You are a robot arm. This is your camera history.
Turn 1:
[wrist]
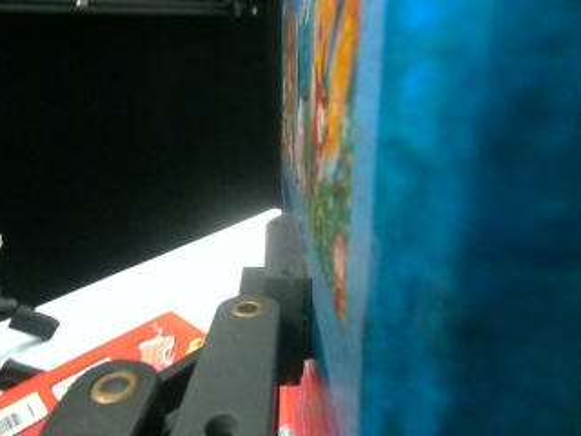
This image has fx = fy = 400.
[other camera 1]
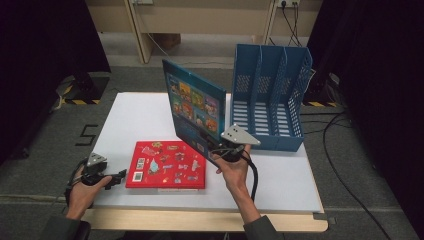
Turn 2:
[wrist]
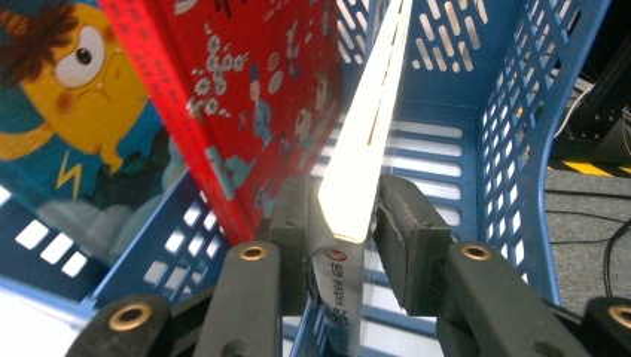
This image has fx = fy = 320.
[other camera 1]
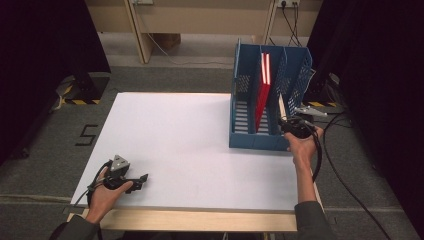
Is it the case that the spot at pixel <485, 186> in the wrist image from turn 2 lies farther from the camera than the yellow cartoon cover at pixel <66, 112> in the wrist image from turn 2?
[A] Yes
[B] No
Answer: [A]
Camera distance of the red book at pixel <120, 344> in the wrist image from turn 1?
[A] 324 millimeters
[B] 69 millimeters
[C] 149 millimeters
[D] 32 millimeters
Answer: [A]
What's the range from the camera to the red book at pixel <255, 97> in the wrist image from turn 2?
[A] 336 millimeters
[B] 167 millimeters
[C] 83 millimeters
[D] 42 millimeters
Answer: [B]
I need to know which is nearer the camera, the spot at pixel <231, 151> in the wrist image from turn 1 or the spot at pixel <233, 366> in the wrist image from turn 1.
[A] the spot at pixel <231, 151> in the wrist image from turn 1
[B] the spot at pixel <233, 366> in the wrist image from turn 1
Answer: [B]
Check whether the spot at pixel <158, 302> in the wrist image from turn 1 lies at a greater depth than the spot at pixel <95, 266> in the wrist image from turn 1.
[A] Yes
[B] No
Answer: [B]
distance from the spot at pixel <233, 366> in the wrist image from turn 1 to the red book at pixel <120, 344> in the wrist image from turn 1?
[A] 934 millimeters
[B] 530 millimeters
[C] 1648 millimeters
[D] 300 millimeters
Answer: [D]
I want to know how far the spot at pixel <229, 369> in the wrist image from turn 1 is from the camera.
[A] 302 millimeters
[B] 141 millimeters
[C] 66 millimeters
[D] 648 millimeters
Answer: [C]
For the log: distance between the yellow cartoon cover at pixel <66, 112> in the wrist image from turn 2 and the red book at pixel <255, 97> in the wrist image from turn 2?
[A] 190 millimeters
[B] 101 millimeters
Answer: [B]
